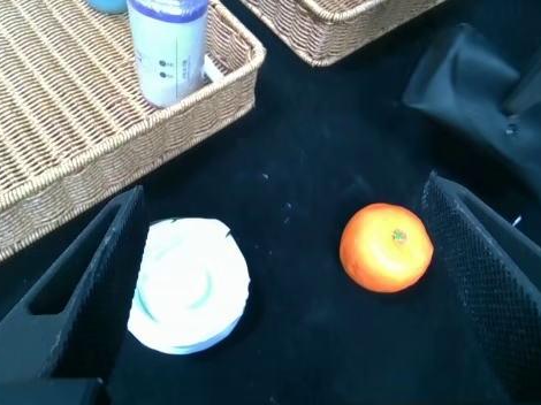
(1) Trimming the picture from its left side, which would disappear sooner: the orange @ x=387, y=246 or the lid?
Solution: The lid
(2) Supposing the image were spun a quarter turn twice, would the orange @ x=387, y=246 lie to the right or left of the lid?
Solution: Left
